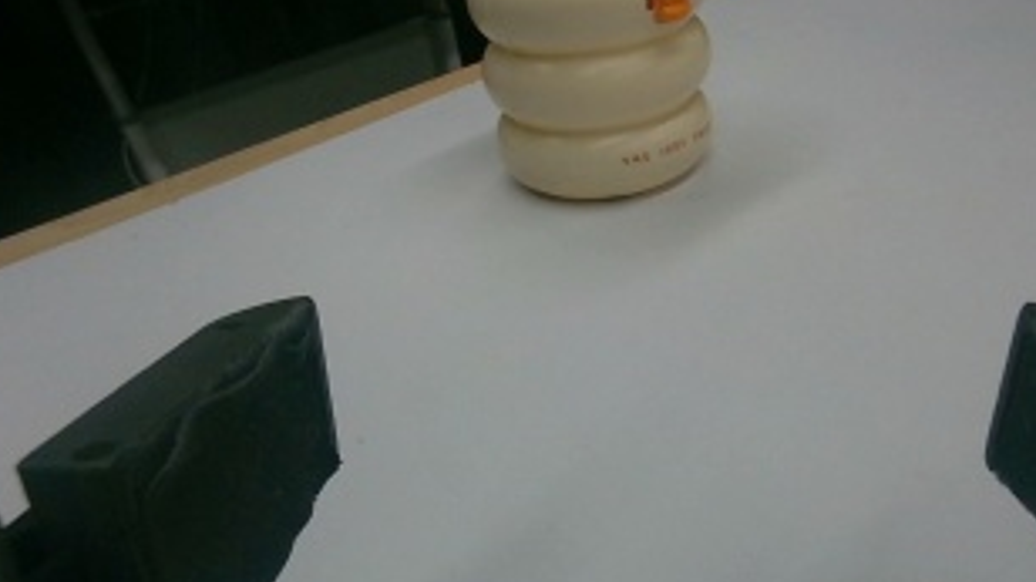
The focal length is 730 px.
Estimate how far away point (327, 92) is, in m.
1.727
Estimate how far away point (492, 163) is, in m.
0.385
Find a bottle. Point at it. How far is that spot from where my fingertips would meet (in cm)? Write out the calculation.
Where the fingertips would meet: pixel (674, 376), depth ≈ 11.2 cm
Bottle: pixel (597, 55), depth ≈ 29.1 cm
Forward = object depth - fingertip depth = 29.1 - 11.2 = 17.9 cm
Right of the fingertips ≈ -1.5 cm
Down from the fingertips ≈ -12.5 cm
Straight-line distance = sqrt(forward^2 + right^2 + down^2) = sqrt(17.9^2 + (-1.5)^2 + (-12.5)^2) = 21.9 cm
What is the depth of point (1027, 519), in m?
0.176
